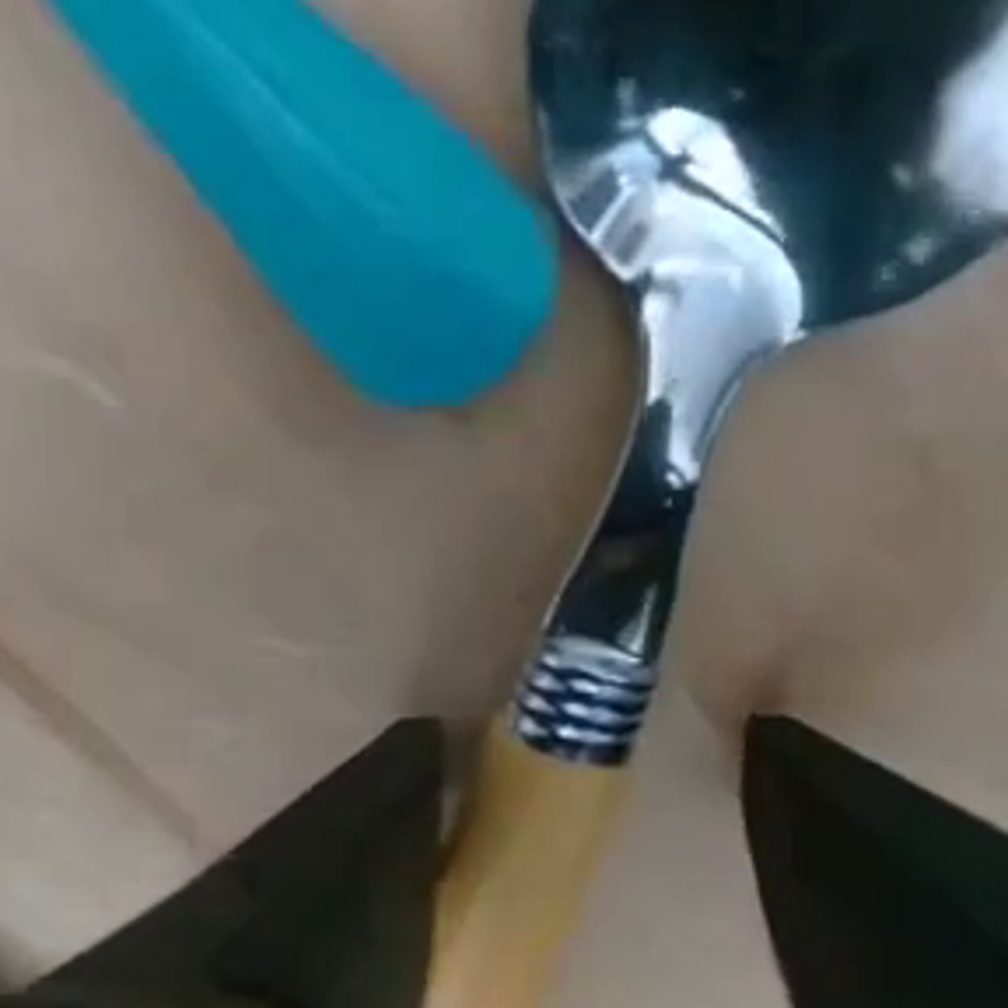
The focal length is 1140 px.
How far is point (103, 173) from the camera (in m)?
0.090
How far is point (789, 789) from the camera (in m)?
0.094
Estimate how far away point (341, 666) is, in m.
0.105
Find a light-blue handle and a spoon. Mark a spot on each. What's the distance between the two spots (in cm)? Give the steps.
Light-blue handle: pixel (393, 239), depth ≈ 8.7 cm
Spoon: pixel (820, 92), depth ≈ 8.3 cm
Gap across the image ≈ 3.3 cm
Depth gap = 8.7 − 8.3 = 0.4 cm
Distance = √(gap across the image² + depth gap²) = √(3.3² + 0.4²) = 3.3 cm
